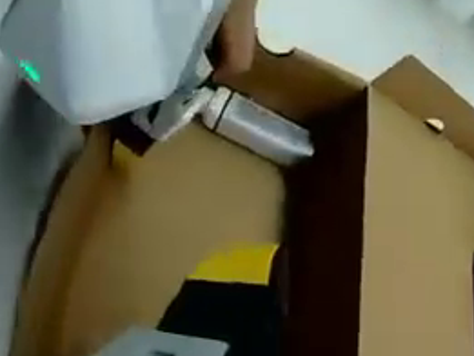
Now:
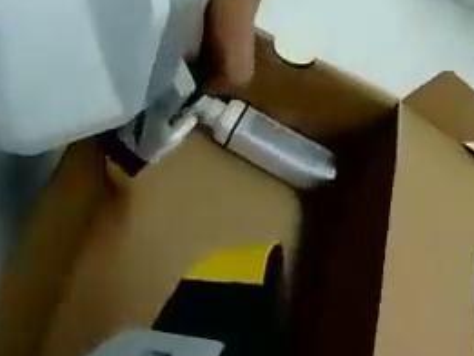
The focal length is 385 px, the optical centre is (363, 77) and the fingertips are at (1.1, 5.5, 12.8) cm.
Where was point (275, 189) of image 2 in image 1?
[259, 166]
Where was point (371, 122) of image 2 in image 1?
[342, 103]
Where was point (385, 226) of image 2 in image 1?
[362, 204]
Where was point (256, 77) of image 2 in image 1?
[252, 64]
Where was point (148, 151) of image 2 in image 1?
[160, 130]
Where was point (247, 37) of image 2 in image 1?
[249, 30]
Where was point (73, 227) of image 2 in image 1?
[83, 207]
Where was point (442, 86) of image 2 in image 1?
[406, 69]
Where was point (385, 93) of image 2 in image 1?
[354, 77]
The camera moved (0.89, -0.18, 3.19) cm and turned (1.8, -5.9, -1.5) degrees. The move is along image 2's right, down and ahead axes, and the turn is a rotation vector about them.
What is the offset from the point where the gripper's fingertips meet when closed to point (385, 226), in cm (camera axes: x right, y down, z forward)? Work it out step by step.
Same point in image 1: (362, 204)
Lens distortion: too large to triangulate
Depth ~ 19.0 cm
Right of the camera ~ 1.2 cm
Down from the camera ~ 7.7 cm
Offset = (right, down, depth) - fingertips = (1.2, 7.7, 19.0) - (1.1, 5.5, 12.8) = (0.1, 2.2, 6.2) cm
If I closed now, would that point be between the fingertips? no
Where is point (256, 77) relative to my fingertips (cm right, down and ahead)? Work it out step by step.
Same point in image 1: (252, 64)
Lens distortion: too large to triangulate
Depth ~ 24.2 cm
Right of the camera ~ -6.9 cm
Down from the camera ~ -0.1 cm
Offset = (right, down, depth) - fingertips = (-6.9, -0.1, 24.2) - (1.1, 5.5, 12.8) = (-8.0, -5.6, 11.4) cm
If I closed now, would that point be between the fingertips? no
